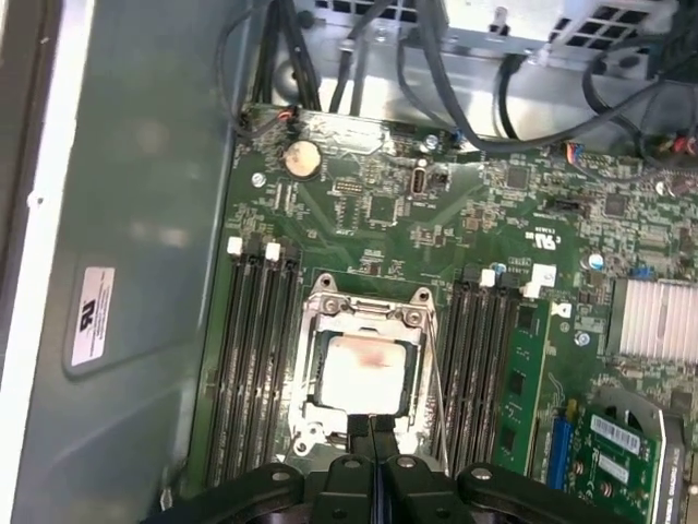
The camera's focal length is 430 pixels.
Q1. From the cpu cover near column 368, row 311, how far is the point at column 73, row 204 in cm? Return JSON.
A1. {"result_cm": 16}

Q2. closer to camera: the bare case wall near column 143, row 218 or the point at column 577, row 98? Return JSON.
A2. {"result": "bare case wall near column 143, row 218"}

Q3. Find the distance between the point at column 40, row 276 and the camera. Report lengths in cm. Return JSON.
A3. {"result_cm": 10}

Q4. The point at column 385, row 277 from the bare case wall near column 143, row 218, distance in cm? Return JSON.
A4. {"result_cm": 13}

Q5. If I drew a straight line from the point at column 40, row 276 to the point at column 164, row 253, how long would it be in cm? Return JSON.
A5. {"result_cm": 8}

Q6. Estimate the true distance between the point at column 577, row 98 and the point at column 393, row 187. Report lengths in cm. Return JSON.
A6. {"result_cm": 13}

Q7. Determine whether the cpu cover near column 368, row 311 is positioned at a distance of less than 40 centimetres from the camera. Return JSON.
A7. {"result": true}

